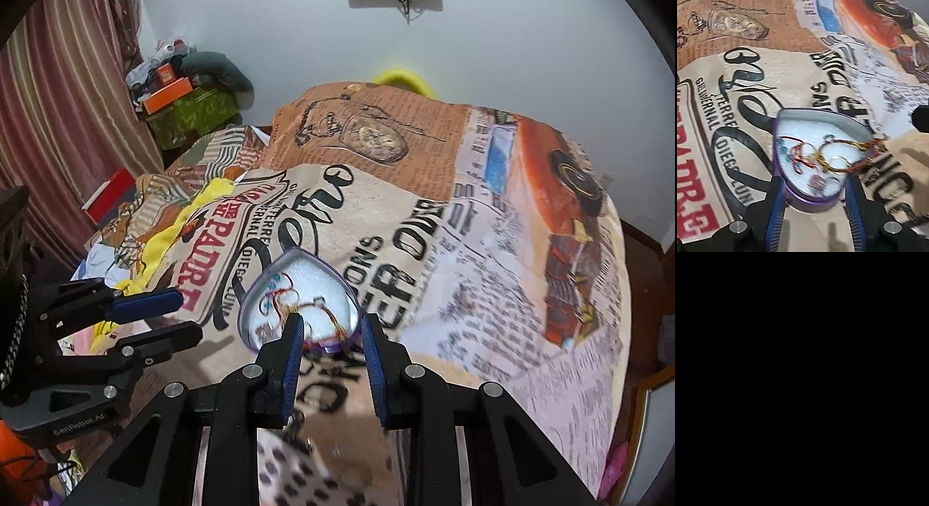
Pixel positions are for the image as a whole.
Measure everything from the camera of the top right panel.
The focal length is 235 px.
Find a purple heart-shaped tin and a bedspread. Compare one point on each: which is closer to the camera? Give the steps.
Purple heart-shaped tin: at (812, 203), depth ≈ 18.2 cm
Bedspread: at (724, 70), depth ≈ 31.8 cm
Compare the depths: 18.2 < 31.8
Closer to the camera: purple heart-shaped tin
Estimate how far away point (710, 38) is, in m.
0.368
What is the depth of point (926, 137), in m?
0.247
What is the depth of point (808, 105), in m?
0.271
